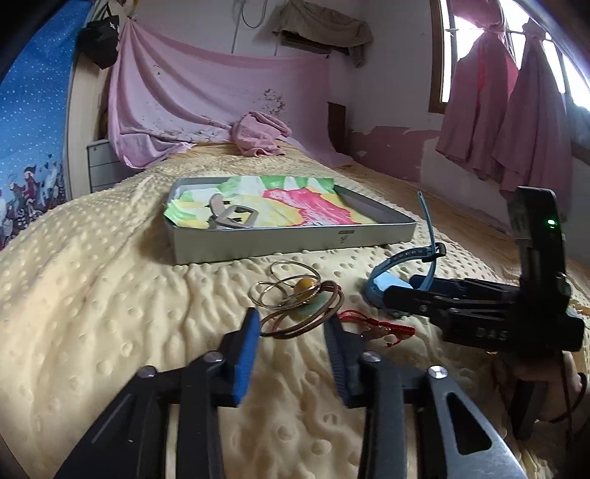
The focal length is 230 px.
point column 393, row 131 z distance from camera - 126 cm.
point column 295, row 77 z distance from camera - 138 cm.
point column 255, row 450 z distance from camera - 8 cm.
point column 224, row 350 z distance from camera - 8 cm.
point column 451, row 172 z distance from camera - 93 cm.
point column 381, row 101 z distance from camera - 128 cm.
